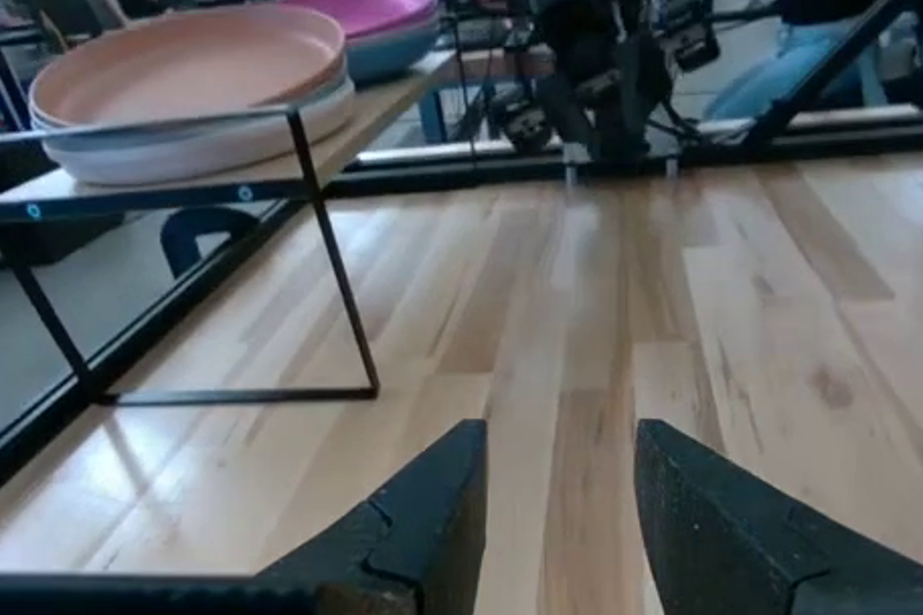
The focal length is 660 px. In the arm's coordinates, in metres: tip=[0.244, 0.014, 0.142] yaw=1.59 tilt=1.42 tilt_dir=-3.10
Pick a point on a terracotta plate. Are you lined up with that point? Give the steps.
Terracotta plate: pixel (219, 59)
Going straight down, the gripper lands: below the picture
Offset right in the picture ~ -0.203 m
Offset up in the picture ~ 0.386 m
Picture right, in the arm's axes = (cos(yaw), sin(yaw)) = (cos(1.59), sin(1.59)) = (-0.019, 1.000)
Picture up, in the arm's axes = (-sin(yaw), cos(yaw)) = (-1.000, -0.019)
Move = offset right * picture right + offset up * picture up = -0.203 * (-0.019, 1.000) + 0.386 * (-1.000, -0.019) = (-0.382, -0.210) m
New position = tip + move = (0.244, 0.014) + (-0.382, -0.210) = (-0.138, -0.196) m
Length of the move = sqrt((-0.382)**2 + (-0.210)**2) = 0.436 m
Lined up (within 0.02 m)? 0.436 >= 0.02, so no
